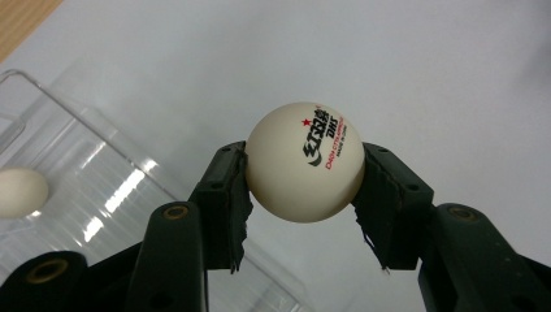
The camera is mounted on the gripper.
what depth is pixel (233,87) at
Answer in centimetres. It's about 25.5 centimetres away.
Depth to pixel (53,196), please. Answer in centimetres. Roughly 23.9 centimetres from the viewpoint.
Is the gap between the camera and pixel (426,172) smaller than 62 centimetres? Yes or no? Yes
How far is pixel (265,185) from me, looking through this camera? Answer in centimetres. Maybe 9.1 centimetres.
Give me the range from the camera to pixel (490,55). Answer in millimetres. Close to 267 millimetres.
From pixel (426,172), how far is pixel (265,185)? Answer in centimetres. Approximately 21.6 centimetres.
